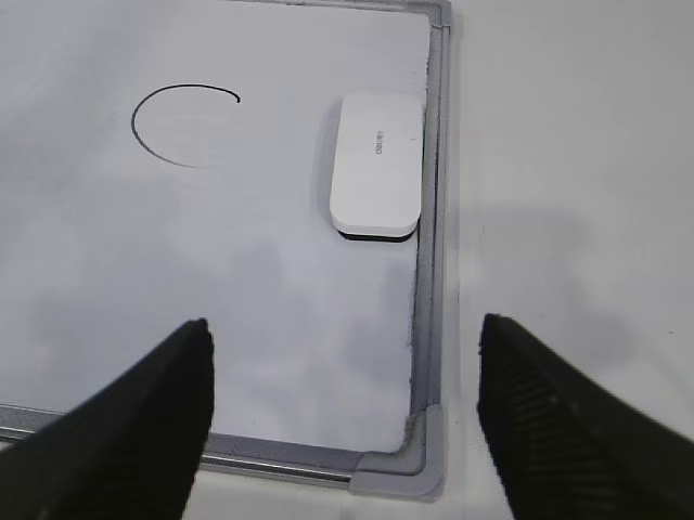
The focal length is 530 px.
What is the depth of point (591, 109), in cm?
44.6
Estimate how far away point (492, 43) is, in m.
0.499
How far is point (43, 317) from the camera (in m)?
0.335
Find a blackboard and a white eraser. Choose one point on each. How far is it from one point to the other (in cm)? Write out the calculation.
Blackboard: pixel (437, 131), depth ≈ 42.9 cm
White eraser: pixel (377, 161), depth ≈ 38.3 cm
Offset in the image plane ≈ 5.9 cm
Depth offset = 42.9 - 38.3 = 4.6 cm
Total distance = √(offset in the image plane² + depth offset²) = √(5.9² + 4.6²) = 7.5 cm
